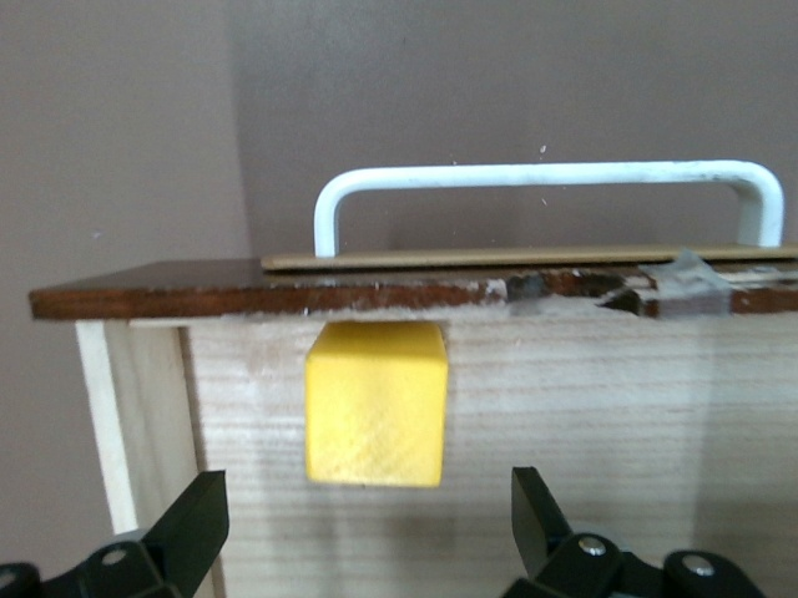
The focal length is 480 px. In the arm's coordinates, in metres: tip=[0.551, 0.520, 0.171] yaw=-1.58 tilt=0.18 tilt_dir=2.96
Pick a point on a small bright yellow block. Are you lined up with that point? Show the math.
Small bright yellow block: at (375, 406)
Where the gripper would land: (370, 475)
Gap right in the picture ≈ 0.002 m
Gap up in the picture ≈ 0.024 m
Picture right, in the arm's axes = (cos(yaw), sin(yaw)) = (cos(-1.58), sin(-1.58)) = (-0.009, -1.000)
Picture up, in the arm's axes = (-sin(yaw), cos(yaw)) = (1.000, -0.009)
Move = gap right · picture right + gap up · picture up = 0.002 · (-0.009, -1.000) + 0.024 · (1.000, -0.009) = (0.024, -0.002) m
New position = tip + move = (0.551, 0.520) + (0.024, -0.002) = (0.575, 0.518) m
Length of the move = √(0.024² + (-0.002)²) = 0.024 m
Lined up (within 0.02 m)? 0.024 ≥ 0.02, so no
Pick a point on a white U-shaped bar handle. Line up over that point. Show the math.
White U-shaped bar handle: at (550, 175)
Where the gripper would land: (370, 475)
Gap right in the picture ≈ 0.060 m
Gap up in the picture ≈ 0.098 m
Picture right, in the arm's axes = (cos(yaw), sin(yaw)) = (cos(-1.58), sin(-1.58)) = (-0.009, -1.000)
Picture up, in the arm's axes = (-sin(yaw), cos(yaw)) = (1.000, -0.009)
Move = gap right · picture right + gap up · picture up = 0.060 · (-0.009, -1.000) + 0.098 · (1.000, -0.009) = (0.097, -0.061) m
New position = tip + move = (0.551, 0.520) + (0.097, -0.061) = (0.648, 0.459) m
Length of the move = √(0.097² + (-0.061)²) = 0.115 m
Lined up before moving (within 0.02 m)? 0.115 ≥ 0.02, so no
